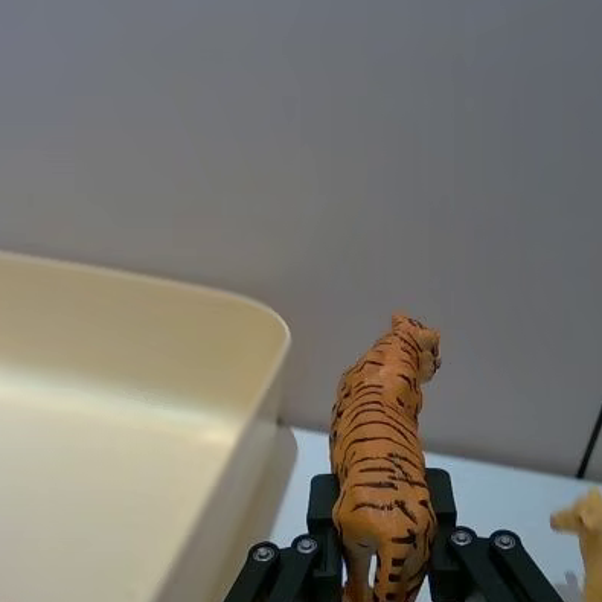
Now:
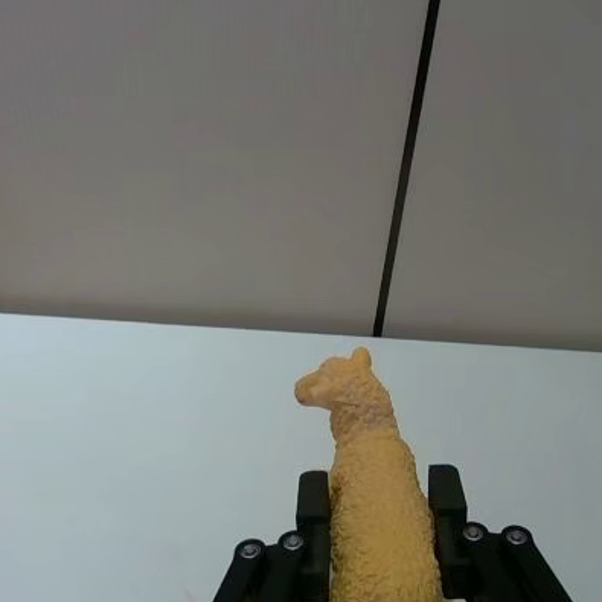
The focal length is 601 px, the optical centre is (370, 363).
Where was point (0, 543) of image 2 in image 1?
out of view
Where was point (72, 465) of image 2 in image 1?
hidden
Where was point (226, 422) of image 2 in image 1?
hidden
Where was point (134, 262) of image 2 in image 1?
hidden
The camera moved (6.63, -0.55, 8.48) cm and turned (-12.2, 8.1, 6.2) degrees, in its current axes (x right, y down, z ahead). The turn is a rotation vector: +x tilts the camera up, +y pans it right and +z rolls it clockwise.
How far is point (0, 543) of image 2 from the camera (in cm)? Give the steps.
Match in image 1: out of view, so can't triangulate
Depth ≈ 19.7 cm
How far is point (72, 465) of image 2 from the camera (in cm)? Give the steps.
Match in image 1: hidden, so can't triangulate
Depth ≈ 22.3 cm
